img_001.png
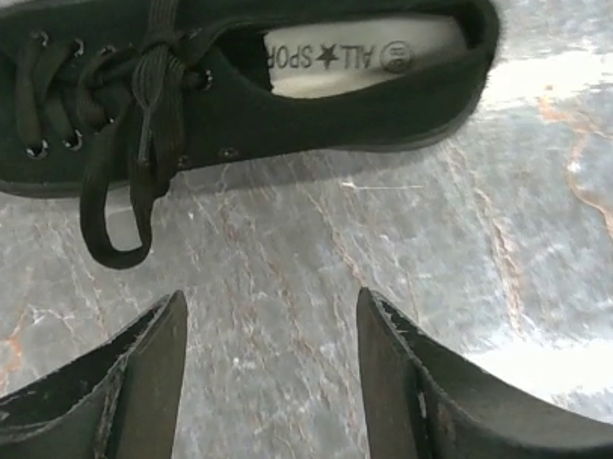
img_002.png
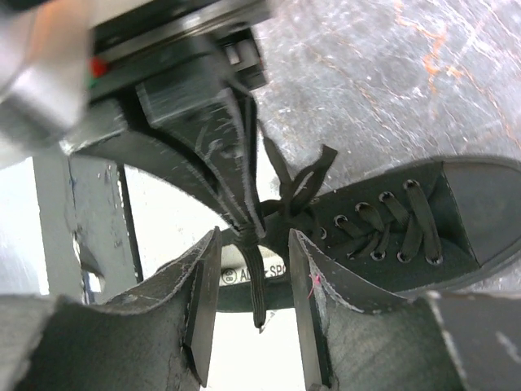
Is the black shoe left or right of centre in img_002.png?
Right.
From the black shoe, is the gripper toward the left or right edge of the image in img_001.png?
Right.
